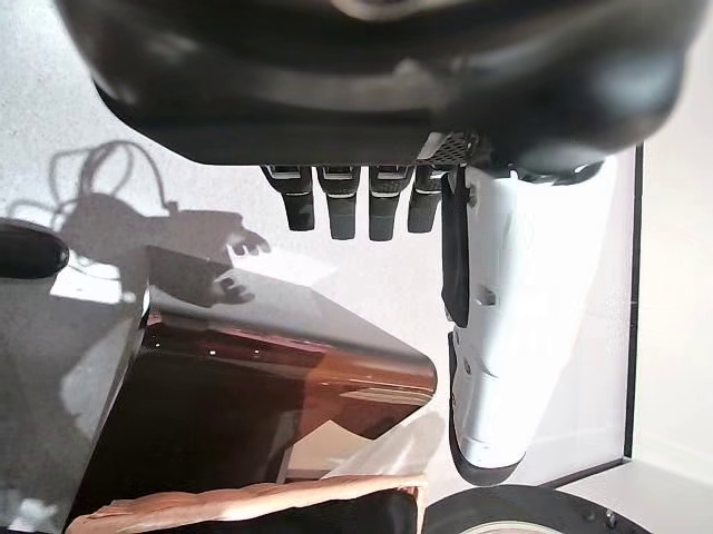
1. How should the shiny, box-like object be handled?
Grip it gently by its sides so the glossy surface isn't scratched.
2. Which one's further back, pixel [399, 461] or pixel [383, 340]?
My answer is pixel [399, 461].
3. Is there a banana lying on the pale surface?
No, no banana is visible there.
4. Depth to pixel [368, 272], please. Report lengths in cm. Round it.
About 78 centimeters.
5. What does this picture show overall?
A robot hand with dark fingers and a white thumb is seen close up above a pale surface, with a shiny box-like object and its shadow nearby.
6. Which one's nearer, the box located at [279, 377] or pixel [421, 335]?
The box located at [279, 377] is the nearer one.
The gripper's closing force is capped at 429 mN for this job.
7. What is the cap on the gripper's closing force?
429 mN
